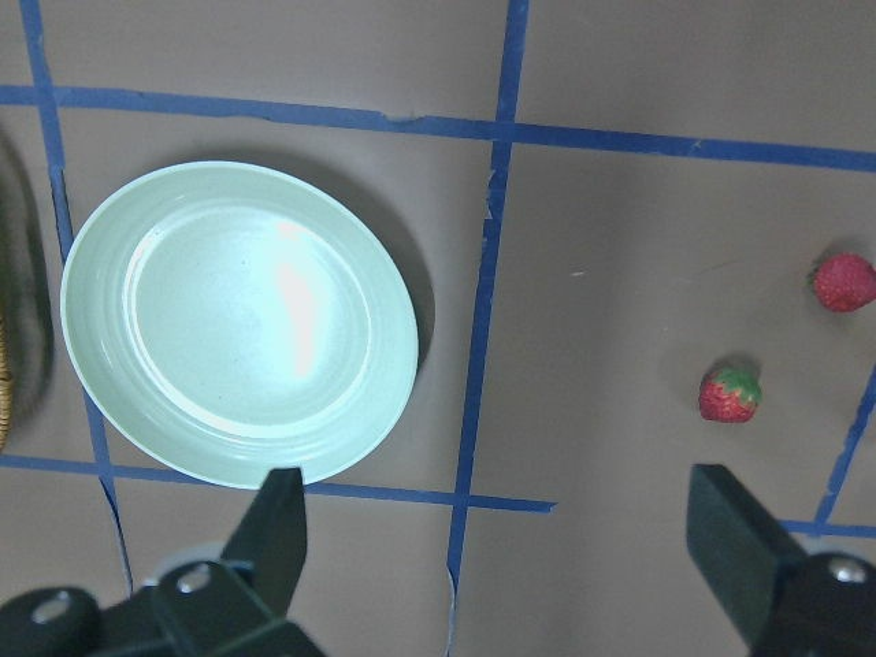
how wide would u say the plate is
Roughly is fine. 19 cm
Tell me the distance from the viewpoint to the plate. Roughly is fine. 37 cm
